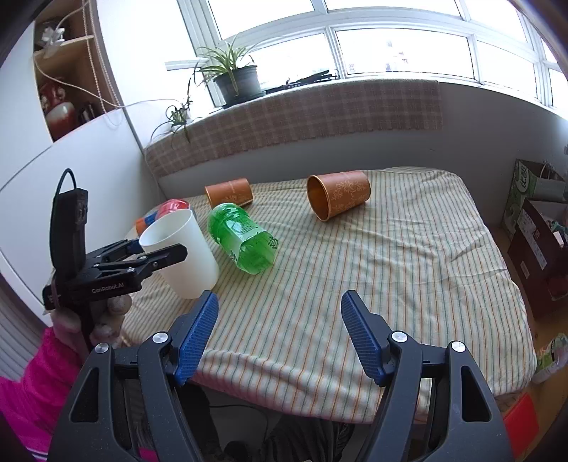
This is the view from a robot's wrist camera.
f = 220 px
For point column 372, row 310 and point column 224, row 227, whose distance to the camera is larger?
Point column 224, row 227
What is the distance between the camera and point column 406, row 310? Give it in centimeters.
18.4 cm
Could you estimate how far point column 381, row 146 is from the camera? Give it in centimeters.
46.2 cm
Which is farther out, point column 297, row 310 or point column 323, row 185?
Point column 323, row 185
What is the distance between point column 297, row 310 and point column 323, row 185, measured point to point? Give it in centimeters.
16.7 cm
Estimate how far from the lens point column 374, row 248 is. Give it in centimeters.
26.1 cm
What's the length of the vector from point column 381, row 146 to point column 406, row 310? Give it in centimeters.
42.2 cm
